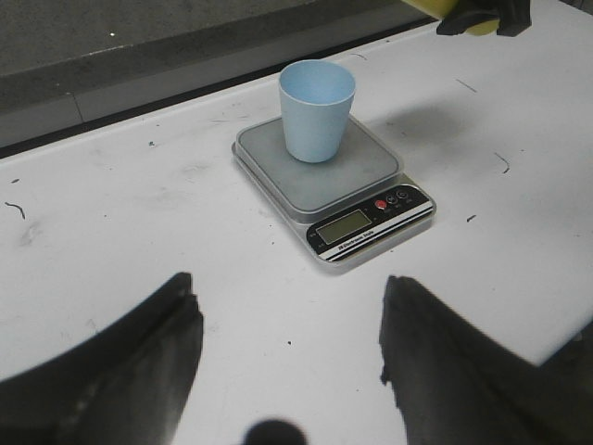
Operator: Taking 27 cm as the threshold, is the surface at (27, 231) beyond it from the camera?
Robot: yep
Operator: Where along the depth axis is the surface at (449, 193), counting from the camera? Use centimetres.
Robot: about 50.9 cm
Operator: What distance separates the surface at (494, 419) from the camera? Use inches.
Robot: about 2.4 in
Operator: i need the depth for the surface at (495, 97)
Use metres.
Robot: about 0.642 m
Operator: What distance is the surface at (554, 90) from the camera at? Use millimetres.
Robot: about 661 mm
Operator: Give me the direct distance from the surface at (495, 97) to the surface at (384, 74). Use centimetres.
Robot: about 15.6 cm
